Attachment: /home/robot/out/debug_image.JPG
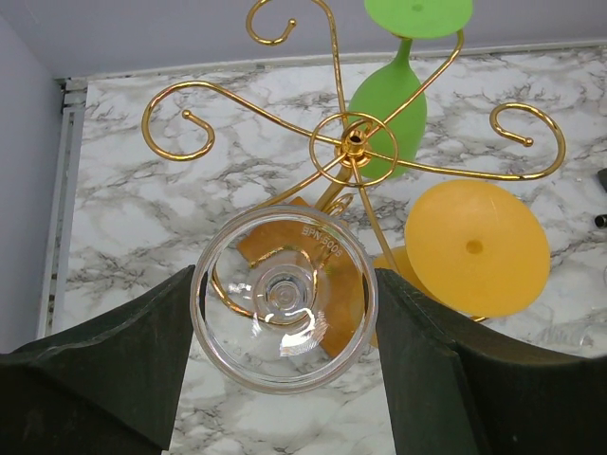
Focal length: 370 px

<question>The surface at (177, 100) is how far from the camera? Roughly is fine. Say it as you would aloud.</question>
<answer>sixty-four centimetres</answer>
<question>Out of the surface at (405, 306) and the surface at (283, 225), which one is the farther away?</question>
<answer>the surface at (283, 225)</answer>
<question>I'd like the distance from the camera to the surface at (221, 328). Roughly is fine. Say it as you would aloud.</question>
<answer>thirteen centimetres</answer>
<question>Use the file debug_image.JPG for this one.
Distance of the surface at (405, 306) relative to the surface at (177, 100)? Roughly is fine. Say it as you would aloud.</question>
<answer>sixty-four centimetres</answer>
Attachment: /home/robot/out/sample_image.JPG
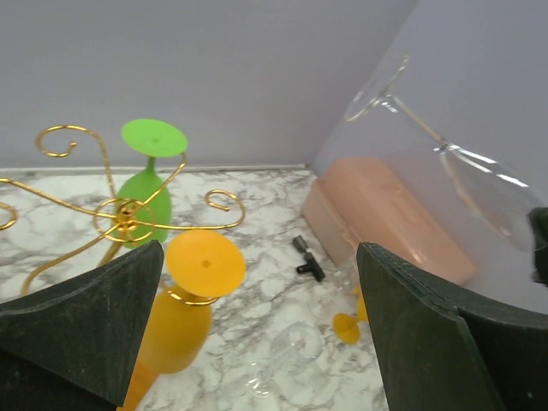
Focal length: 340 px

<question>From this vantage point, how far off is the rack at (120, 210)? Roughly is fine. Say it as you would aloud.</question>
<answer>thirty-two centimetres</answer>
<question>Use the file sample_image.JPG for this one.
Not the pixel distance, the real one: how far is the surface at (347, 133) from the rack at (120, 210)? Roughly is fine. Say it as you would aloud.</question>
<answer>eighty-nine centimetres</answer>
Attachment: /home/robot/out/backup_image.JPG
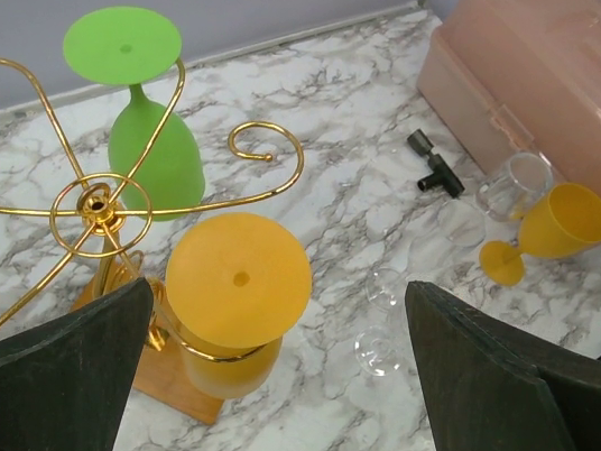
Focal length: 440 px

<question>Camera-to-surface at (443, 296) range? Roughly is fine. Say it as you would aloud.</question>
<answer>twelve centimetres</answer>
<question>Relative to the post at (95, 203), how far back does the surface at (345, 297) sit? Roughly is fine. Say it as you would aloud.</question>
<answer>thirty-five centimetres</answer>
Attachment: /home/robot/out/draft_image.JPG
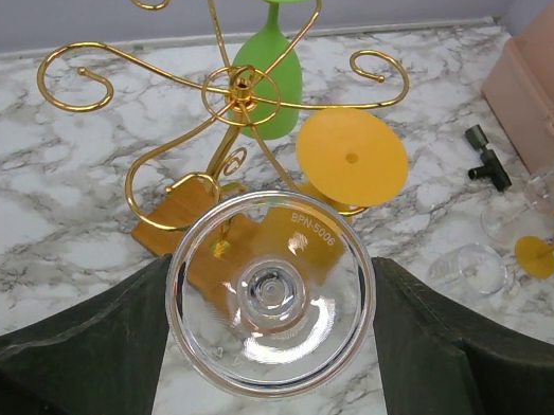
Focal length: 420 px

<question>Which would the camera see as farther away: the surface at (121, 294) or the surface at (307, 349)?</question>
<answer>the surface at (307, 349)</answer>
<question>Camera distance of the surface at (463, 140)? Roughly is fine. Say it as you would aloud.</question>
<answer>seventy-six centimetres</answer>
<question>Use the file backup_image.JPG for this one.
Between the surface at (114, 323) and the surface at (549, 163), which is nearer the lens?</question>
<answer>the surface at (114, 323)</answer>
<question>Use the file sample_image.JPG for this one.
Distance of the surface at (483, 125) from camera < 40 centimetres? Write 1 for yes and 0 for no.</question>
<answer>0</answer>
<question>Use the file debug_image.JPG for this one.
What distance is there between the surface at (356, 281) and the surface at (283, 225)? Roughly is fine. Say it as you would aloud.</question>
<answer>three centimetres</answer>
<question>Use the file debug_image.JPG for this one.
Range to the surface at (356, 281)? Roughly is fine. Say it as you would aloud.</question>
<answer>fourteen centimetres</answer>
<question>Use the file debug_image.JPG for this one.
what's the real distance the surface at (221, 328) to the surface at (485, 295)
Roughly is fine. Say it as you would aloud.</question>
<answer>thirteen centimetres</answer>
